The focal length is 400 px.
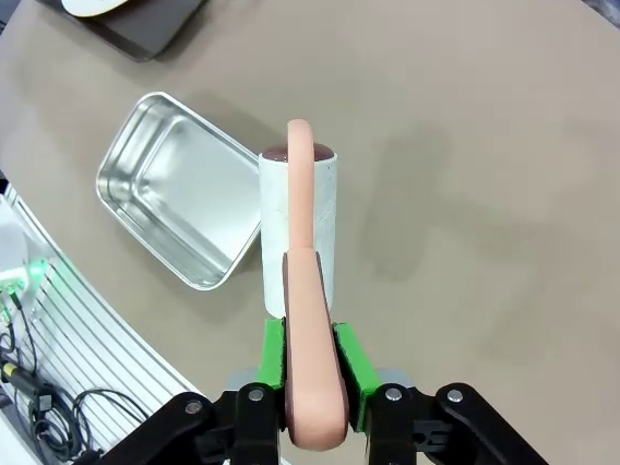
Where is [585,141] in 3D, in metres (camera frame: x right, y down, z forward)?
(0.263, -0.090, 0.308)

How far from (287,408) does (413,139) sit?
295mm

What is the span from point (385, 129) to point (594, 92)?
0.727ft

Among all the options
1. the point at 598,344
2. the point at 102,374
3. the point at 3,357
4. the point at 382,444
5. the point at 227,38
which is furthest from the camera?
the point at 3,357

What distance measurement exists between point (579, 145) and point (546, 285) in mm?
138

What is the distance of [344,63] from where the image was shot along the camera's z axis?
14.36 inches

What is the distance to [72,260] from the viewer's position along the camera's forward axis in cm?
44.7

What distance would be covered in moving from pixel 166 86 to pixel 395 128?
0.854 ft

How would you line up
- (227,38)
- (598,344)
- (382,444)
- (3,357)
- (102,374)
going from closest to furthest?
1. (382,444)
2. (598,344)
3. (227,38)
4. (102,374)
5. (3,357)

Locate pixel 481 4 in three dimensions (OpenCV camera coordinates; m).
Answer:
(0.173, -0.234, 0.331)

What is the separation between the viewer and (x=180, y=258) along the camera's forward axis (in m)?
0.366

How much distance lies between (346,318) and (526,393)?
19.5 cm

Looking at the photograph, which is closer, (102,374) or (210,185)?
(210,185)

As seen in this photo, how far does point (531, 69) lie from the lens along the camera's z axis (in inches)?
12.62

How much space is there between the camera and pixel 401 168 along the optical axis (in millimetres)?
352

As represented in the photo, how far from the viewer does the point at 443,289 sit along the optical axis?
342mm

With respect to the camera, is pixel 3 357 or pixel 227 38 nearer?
pixel 227 38

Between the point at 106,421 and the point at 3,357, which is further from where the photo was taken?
the point at 3,357

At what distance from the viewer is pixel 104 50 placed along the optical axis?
44.1 centimetres

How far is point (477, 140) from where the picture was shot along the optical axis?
33.5 cm

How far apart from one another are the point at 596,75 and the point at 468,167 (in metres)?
0.179

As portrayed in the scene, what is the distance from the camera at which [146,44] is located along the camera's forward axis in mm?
419

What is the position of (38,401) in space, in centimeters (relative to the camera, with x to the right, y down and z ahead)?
(-53.1, 32.0, 59.1)
